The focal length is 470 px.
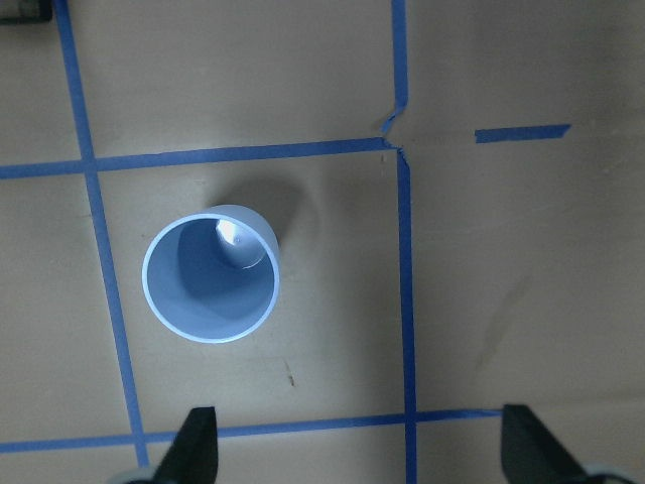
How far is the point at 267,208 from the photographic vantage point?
1.208 ft

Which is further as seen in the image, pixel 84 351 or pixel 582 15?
pixel 84 351

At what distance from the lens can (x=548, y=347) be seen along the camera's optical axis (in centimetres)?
40.2

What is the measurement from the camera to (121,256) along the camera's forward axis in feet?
1.225

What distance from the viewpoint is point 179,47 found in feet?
1.108

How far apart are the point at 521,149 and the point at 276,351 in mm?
257

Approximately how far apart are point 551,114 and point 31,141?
0.395 metres

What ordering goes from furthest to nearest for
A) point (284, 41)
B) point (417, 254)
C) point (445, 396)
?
point (445, 396) > point (417, 254) > point (284, 41)

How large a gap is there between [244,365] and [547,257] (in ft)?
0.883

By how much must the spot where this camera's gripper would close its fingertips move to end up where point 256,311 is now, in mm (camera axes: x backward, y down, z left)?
(-141, -13, 57)

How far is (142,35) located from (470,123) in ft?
0.820

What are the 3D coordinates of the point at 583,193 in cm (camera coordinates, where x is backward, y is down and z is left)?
(-37.1, -3.8, -20.4)

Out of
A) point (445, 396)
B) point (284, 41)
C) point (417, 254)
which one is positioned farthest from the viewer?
point (445, 396)

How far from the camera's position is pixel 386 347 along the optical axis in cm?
39.8

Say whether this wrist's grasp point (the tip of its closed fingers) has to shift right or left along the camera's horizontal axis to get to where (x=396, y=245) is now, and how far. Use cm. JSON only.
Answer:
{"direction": "right", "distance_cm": 4.4}

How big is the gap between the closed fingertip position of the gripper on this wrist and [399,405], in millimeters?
271

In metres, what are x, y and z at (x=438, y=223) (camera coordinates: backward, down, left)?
(-0.374, -0.014, -0.090)

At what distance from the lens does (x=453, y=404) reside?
1.355 ft

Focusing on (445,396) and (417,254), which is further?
(445,396)

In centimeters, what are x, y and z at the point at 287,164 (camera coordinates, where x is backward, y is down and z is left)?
(-36.0, -5.9, 3.0)

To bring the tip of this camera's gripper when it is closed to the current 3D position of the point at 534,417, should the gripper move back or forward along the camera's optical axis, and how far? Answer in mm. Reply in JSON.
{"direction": "back", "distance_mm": 26}

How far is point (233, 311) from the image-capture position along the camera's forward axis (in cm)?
31.8

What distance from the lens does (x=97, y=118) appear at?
348 mm

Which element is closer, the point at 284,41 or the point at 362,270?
the point at 284,41

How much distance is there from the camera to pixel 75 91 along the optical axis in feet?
1.124

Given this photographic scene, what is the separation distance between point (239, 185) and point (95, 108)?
11.9 centimetres

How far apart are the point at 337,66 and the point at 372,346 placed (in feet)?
0.746
